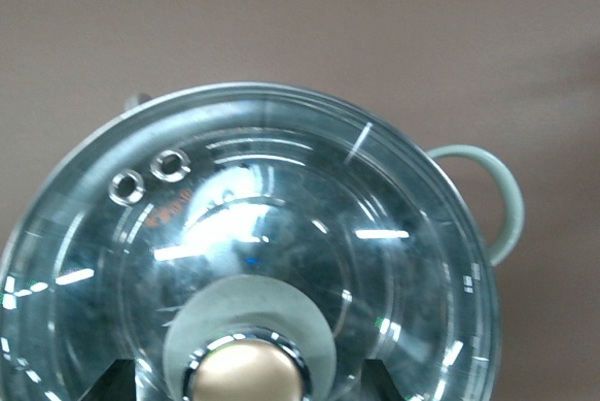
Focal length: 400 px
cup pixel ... no cup in this image
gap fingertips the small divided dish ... no small divided dish in this image
